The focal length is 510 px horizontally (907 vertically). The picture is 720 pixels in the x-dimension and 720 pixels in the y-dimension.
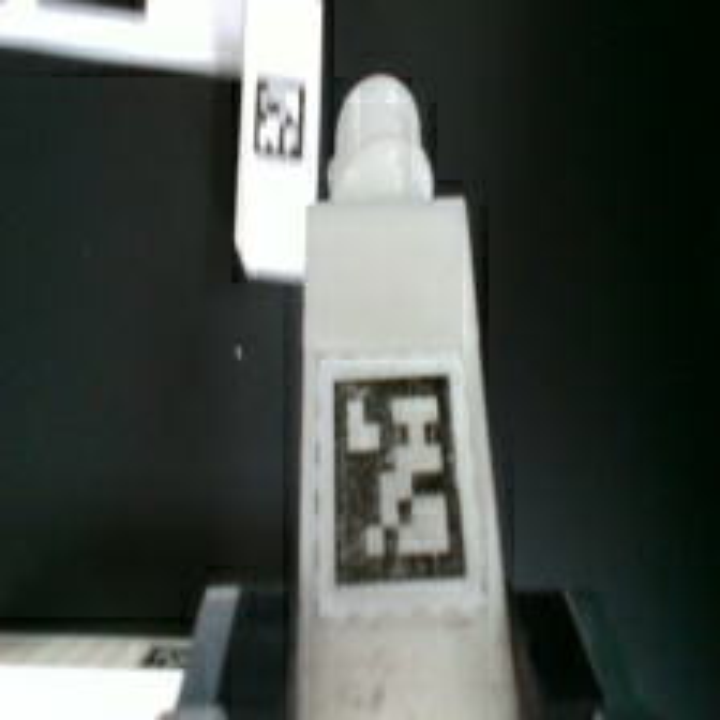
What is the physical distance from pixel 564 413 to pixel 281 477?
12.7 centimetres

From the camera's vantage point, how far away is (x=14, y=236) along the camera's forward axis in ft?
0.693

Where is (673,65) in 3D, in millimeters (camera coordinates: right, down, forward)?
(149, -79, 247)

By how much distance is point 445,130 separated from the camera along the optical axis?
23.3 centimetres

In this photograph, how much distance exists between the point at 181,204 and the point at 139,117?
2.8 cm

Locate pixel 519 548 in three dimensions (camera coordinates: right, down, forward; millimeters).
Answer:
(67, 48, 222)

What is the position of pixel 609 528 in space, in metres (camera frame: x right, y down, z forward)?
(0.108, 0.044, 0.227)

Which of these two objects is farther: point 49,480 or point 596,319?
point 596,319

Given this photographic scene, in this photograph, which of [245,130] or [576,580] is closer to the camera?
[245,130]

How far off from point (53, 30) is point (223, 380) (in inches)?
4.39

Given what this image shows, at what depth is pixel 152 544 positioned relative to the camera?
0.208m

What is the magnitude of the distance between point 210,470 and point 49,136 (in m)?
0.105

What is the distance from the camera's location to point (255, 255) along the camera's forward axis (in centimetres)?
19.6

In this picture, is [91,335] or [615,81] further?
[615,81]

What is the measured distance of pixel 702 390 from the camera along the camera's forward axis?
23.6 centimetres

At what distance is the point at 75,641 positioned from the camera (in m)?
0.193

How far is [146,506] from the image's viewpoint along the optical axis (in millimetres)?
208

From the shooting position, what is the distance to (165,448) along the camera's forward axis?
0.692ft

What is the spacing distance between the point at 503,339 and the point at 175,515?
0.483 feet

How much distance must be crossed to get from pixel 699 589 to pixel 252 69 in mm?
231

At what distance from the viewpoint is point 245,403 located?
21.6 cm
